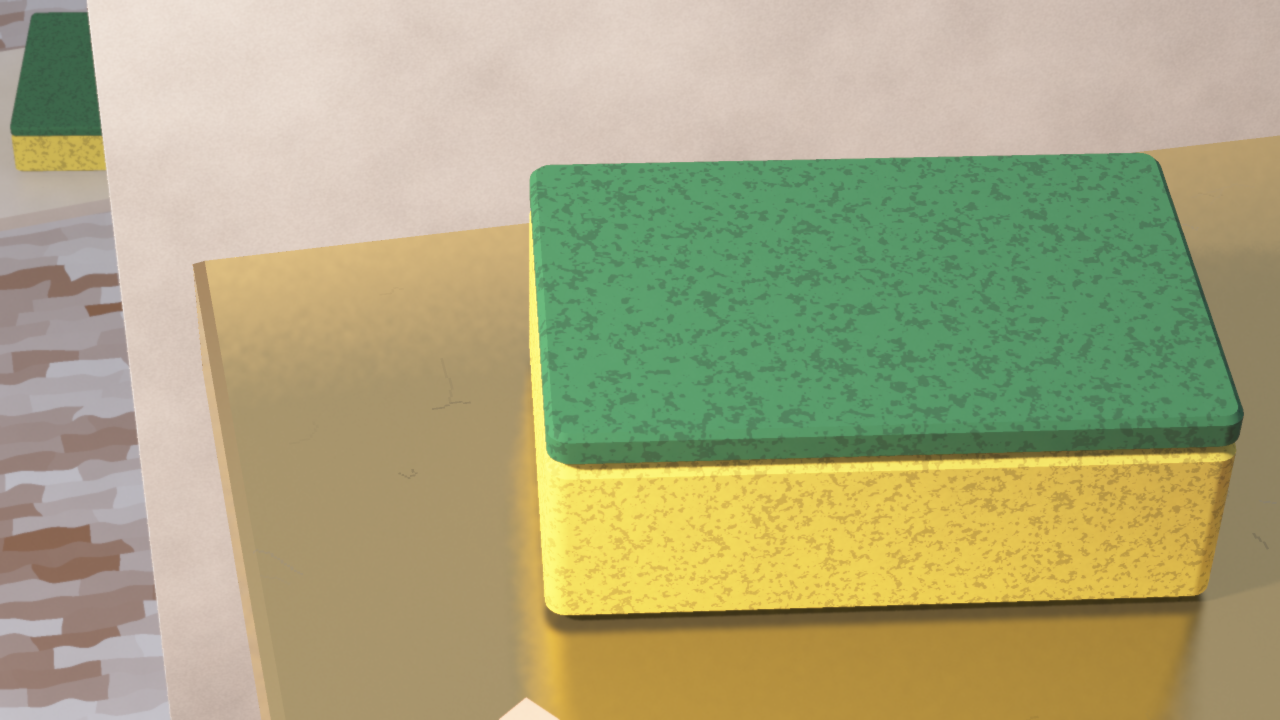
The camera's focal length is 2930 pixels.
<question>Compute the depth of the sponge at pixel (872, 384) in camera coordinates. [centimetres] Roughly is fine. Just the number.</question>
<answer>42</answer>
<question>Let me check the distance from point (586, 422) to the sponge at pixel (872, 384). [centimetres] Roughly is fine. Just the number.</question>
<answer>4</answer>
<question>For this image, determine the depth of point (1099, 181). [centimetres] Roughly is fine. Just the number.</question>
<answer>46</answer>
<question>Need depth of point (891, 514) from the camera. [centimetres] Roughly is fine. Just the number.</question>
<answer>43</answer>
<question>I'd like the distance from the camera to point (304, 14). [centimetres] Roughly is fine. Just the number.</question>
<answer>67</answer>
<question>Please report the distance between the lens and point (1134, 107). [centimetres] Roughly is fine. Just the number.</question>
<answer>75</answer>
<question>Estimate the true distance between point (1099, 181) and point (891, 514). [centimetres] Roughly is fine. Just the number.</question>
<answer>7</answer>
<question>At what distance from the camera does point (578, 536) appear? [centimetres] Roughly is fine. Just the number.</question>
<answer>43</answer>
